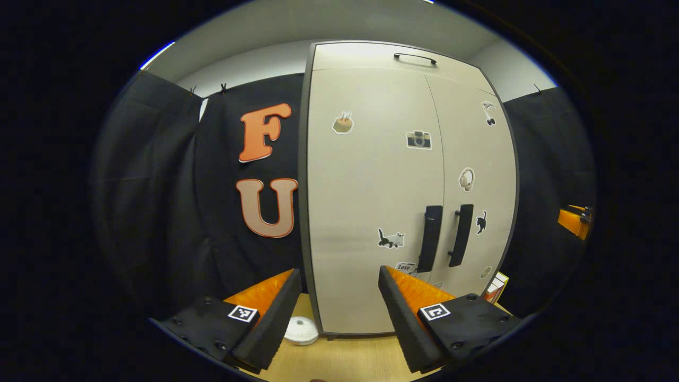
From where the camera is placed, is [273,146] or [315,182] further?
[273,146]

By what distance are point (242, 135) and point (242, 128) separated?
0.165ft

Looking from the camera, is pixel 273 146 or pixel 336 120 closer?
pixel 336 120

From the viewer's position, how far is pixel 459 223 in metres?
0.27

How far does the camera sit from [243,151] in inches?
29.01

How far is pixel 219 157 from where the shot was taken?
733 millimetres

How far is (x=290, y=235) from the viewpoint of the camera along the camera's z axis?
30.21 inches

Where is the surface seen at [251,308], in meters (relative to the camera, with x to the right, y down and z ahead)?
(-0.053, 0.080, 0.069)

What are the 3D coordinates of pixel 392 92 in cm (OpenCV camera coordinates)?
(11.1, -23.4, 28.5)

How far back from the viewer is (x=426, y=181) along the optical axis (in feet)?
0.96

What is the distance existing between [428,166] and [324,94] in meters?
0.26

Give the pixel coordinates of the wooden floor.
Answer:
(339,361)

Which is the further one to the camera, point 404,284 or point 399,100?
point 399,100

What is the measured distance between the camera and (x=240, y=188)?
28.90 inches

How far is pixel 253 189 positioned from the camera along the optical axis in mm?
735

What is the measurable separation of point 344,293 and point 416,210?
25.5 cm

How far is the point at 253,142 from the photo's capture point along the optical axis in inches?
28.94

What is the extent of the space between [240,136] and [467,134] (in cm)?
93.5
